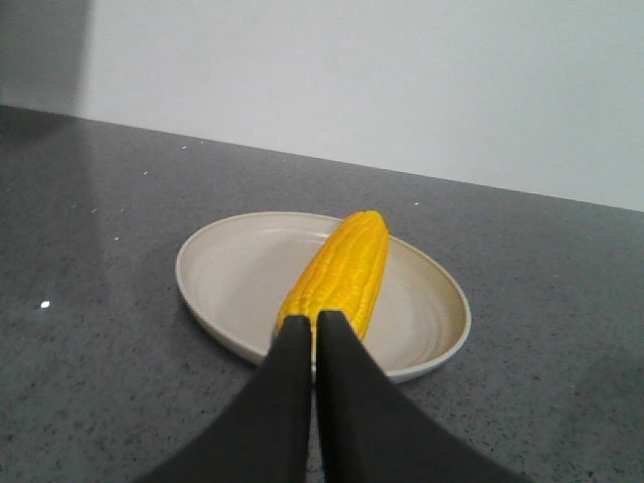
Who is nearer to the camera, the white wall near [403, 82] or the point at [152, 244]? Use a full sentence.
Between the white wall near [403, 82] and the point at [152, 244], the one more in the foreground is the point at [152, 244].
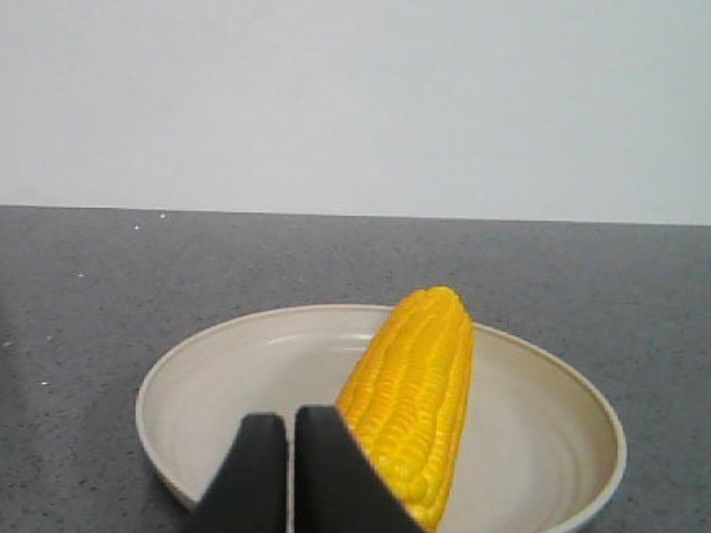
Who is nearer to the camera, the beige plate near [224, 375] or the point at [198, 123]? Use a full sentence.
Between the beige plate near [224, 375] and the point at [198, 123], the one more in the foreground is the beige plate near [224, 375].
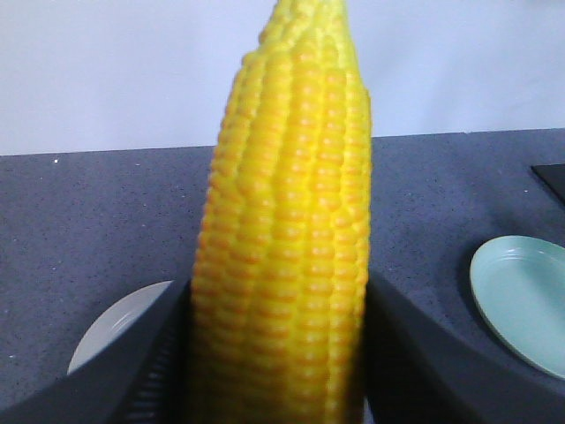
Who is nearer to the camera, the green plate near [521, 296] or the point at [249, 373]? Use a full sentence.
Between the green plate near [521, 296] and the point at [249, 373], the one more in the foreground is the point at [249, 373].
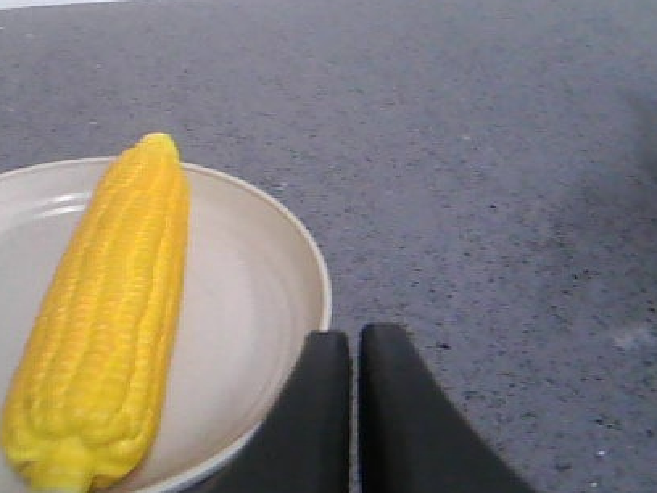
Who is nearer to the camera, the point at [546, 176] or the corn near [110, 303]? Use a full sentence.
Between the point at [546, 176] and the corn near [110, 303], the one more in the foreground is the corn near [110, 303].
